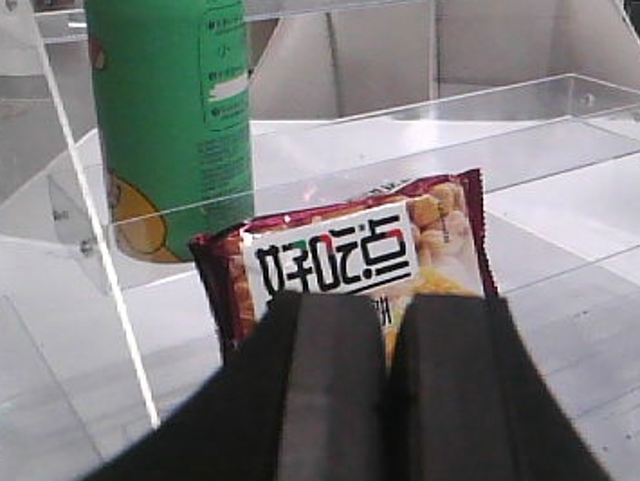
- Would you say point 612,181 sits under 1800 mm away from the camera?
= Yes.
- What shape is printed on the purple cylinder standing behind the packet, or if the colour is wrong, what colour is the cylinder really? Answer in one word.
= Green.
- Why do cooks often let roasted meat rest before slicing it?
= Resting helps the meat keep more of its juices when it is cut.
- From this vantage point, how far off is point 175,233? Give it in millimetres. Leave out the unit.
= 382
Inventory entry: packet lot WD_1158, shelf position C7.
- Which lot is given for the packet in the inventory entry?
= The packet lot is WD_1158.
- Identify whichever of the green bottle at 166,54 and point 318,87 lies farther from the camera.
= point 318,87
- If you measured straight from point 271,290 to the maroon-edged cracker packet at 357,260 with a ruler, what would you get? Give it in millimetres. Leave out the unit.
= 41
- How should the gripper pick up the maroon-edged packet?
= Grip it lightly so the contents don't get crushed.
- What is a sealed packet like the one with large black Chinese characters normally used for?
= It is normally used to hold a snack and keep it fresh until it is eaten.
